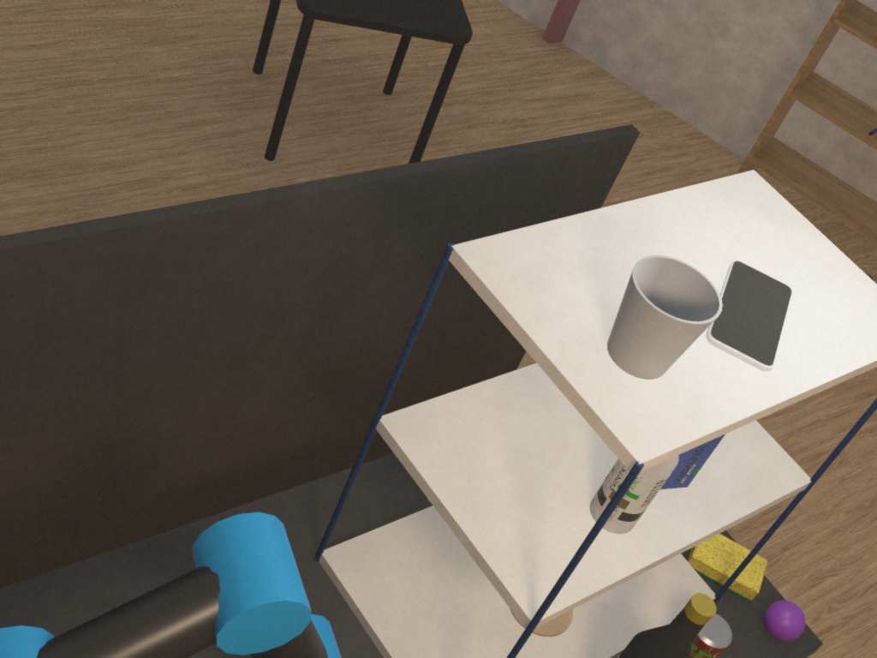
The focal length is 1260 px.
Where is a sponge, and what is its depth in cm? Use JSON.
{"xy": [724, 562], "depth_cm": 182.5}
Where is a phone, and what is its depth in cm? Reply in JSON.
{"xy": [751, 316], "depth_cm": 134.0}
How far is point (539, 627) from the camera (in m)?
1.653
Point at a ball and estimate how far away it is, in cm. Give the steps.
Pixel: (784, 620)
Edge pixels: (764, 621), (805, 621)
Apparent span = 805 - 764 = 41 px
Real span: about 5.6 cm
Depth = focal length * real span / apparent span = 1260 * 5.6 / 41 = 172.1 cm
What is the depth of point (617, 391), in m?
1.200
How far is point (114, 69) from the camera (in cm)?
330.9
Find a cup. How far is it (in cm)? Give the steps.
Pixel: (653, 331)
Edge pixels: (612, 359), (696, 269)
Apparent span = sqrt((696 - 612)^2 + (359 - 269)^2) = 123 px
Real span: about 11.9 cm
Depth = focal length * real span / apparent span = 1260 * 11.9 / 123 = 121.9 cm
